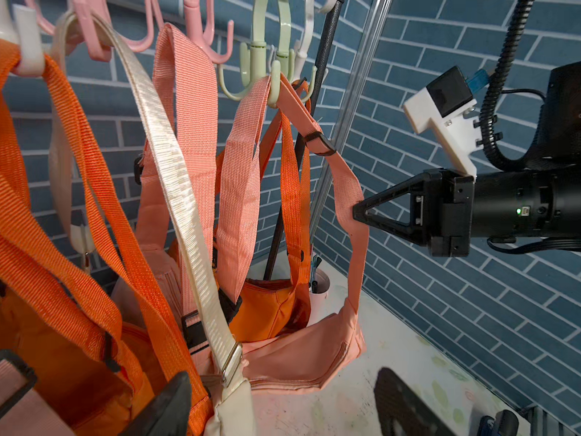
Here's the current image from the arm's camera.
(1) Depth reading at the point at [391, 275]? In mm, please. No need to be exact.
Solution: It's about 752 millimeters away.
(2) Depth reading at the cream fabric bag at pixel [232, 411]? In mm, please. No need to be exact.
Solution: It's about 225 millimeters away.
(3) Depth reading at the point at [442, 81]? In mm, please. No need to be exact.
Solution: It's about 206 millimeters away.
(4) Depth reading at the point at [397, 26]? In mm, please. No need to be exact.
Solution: It's about 611 millimeters away.
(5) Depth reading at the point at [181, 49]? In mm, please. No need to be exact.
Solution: It's about 189 millimeters away.
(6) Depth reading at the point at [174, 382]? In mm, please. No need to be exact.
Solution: It's about 80 millimeters away.
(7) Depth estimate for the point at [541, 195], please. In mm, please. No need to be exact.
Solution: 197 millimeters or so.
